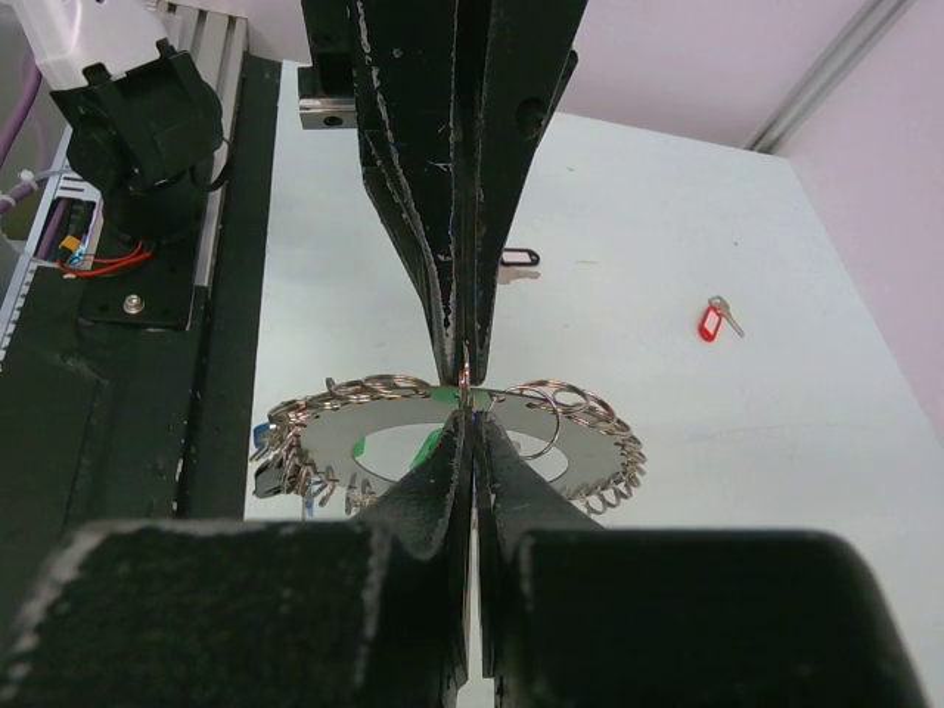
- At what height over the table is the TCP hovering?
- approximately 27.4cm
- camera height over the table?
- approximately 40.5cm
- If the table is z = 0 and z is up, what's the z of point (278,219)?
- approximately 0.0cm
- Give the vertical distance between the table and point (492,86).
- approximately 33.0cm
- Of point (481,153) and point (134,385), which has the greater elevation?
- point (481,153)
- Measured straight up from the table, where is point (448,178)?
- approximately 30.6cm
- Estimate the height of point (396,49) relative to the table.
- approximately 33.1cm
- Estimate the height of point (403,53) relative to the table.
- approximately 33.1cm
